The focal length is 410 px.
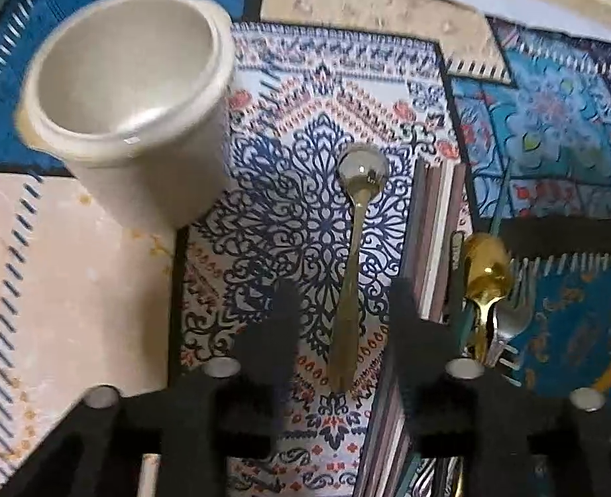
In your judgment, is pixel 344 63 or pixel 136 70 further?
pixel 344 63

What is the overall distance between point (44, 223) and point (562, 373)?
1.067ft

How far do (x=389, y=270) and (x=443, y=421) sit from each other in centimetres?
15.3

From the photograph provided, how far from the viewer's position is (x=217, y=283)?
0.688 ft

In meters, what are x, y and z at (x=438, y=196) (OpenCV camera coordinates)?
(0.081, -0.031, 0.238)

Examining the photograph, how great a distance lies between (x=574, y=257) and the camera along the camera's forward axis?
9.19 inches

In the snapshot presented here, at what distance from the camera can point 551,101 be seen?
278mm

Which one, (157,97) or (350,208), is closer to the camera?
(157,97)

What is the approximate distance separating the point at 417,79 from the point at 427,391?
0.816 feet

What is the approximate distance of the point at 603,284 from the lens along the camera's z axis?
0.231 meters

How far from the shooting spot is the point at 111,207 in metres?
0.185

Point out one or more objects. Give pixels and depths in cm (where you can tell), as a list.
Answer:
- fork (511, 325): 20.5 cm
- white cylindrical holder (135, 106): 18.7 cm
- patterned mat (578, 133): 27.3 cm
- gold spoon (485, 275): 21.6 cm
- silver spoon (356, 253)

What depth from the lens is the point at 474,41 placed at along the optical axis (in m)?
0.293

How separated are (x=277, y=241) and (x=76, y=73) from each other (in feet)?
0.443

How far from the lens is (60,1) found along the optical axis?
25.8 cm

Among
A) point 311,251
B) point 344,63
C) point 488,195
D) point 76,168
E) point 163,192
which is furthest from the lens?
point 344,63

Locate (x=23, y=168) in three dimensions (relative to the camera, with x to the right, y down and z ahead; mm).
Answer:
(-184, -43, 213)

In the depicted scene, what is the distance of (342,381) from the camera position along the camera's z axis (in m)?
0.197
